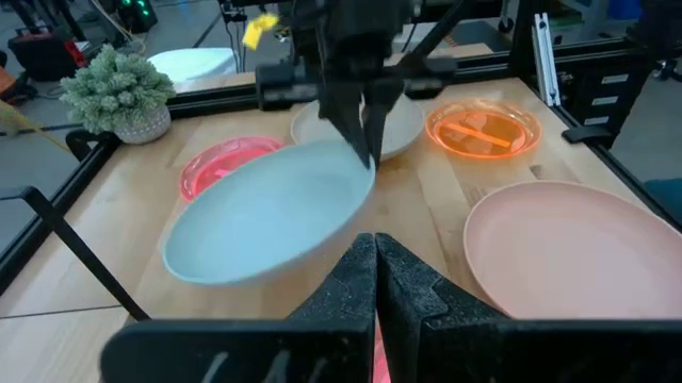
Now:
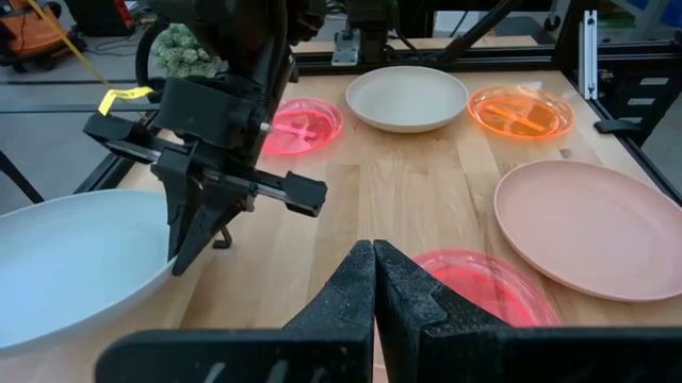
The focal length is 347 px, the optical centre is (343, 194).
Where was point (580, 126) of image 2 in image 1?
[548, 137]
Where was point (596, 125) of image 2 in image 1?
[564, 134]
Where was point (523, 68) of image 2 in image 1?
[481, 78]
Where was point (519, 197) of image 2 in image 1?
[492, 231]
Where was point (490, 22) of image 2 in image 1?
[442, 30]
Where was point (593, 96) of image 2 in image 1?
[556, 102]
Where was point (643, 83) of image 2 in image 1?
[604, 82]
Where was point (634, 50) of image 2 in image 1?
[590, 49]
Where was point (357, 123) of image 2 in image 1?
hidden
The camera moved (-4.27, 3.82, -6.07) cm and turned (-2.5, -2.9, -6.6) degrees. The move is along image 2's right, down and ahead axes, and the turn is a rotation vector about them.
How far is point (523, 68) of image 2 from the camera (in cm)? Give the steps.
Same point in image 1: (481, 78)
Lens distortion: small
Corrected for the turn = (481, 78) rotated by (2.5, 2.9, 6.6) degrees = (518, 76)
Parallax in y = 76 - 68 = 8 px, too small to triangulate
Depth by eye ~ 65.8 cm
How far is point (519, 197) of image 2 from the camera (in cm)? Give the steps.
Same point in image 1: (492, 231)
Lens distortion: small
Corrected for the turn = (492, 231) rotated by (2.5, 2.9, 6.6) degrees = (508, 235)
Parallax in y = 235 - 197 = 38 px
Pixels from centre = 235 - 194 = 41 px
Depth = (focal length * move down - pixels from centre * move ahead) / parallax = (347 * 3.82 - 41 * (-6.07)) / 38 = (1325.54 - (-248.87)) / 38 = 1574.41 / 38 = 41.4 cm
